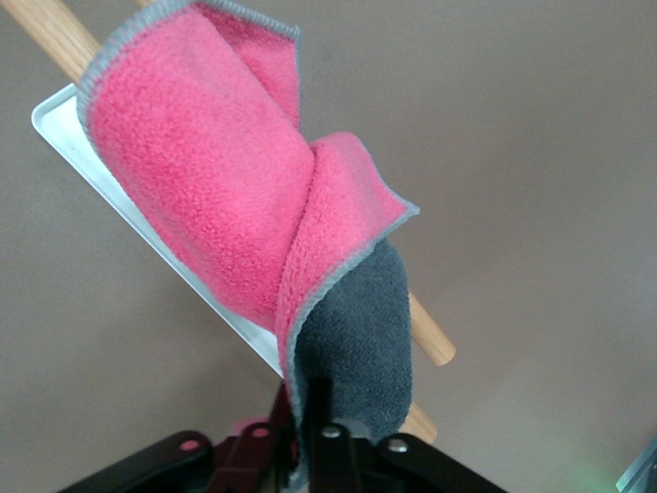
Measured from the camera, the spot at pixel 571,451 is 37.4 centimetres away.
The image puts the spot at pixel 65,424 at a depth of 23.4 centimetres.
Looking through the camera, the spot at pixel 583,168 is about 37.0 centimetres away.
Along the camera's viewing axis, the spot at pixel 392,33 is 30.0 centimetres out.
